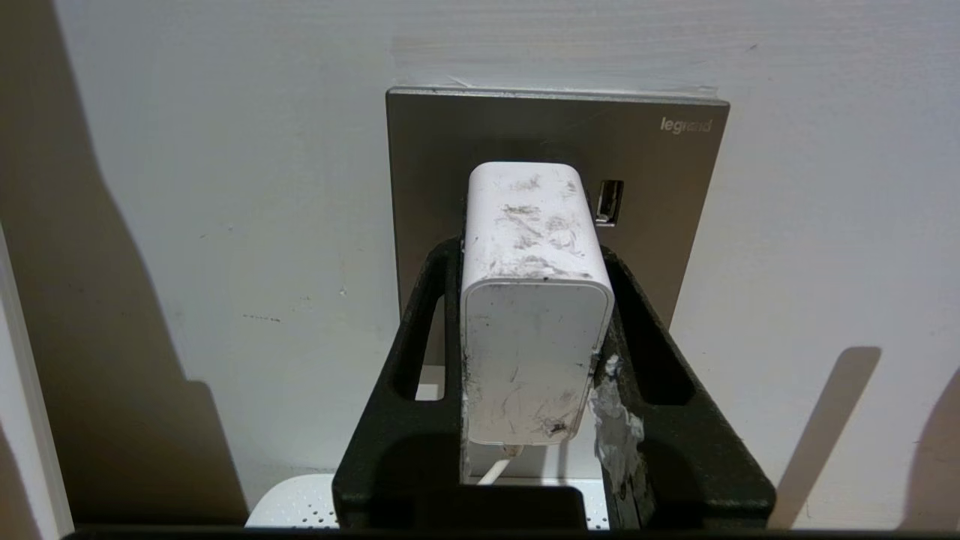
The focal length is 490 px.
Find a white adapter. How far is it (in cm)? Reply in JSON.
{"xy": [535, 287], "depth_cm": 9.2}
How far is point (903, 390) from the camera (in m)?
0.177
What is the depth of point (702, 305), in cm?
16.4
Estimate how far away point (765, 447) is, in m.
0.194
